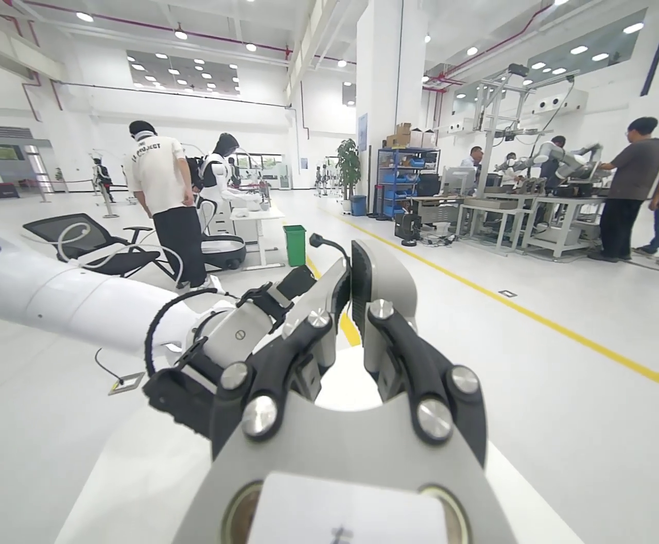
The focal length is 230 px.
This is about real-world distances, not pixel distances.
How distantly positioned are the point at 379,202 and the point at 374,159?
92.2cm

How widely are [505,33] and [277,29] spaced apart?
546.1 centimetres

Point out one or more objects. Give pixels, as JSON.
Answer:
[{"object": "thin black zip tie", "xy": [314, 240]}]

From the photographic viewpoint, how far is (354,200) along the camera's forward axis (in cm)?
549.3

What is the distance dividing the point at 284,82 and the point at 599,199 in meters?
7.79

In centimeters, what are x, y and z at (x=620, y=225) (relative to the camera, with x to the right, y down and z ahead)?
(342.4, -36.0, 289.2)

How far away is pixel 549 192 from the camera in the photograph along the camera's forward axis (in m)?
3.21

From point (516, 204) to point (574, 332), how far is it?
226.9cm

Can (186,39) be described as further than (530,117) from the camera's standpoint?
Yes

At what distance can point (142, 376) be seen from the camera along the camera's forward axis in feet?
4.26

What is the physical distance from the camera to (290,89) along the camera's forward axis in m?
6.72

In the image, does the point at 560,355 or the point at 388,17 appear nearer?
the point at 560,355

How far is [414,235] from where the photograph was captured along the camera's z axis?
3.88m

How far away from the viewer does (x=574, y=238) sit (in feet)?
10.08

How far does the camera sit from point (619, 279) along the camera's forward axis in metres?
2.58

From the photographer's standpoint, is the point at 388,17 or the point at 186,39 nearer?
the point at 388,17

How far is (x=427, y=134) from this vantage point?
15.621ft

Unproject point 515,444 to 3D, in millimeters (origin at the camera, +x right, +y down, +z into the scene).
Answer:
(739, 848, 1023)
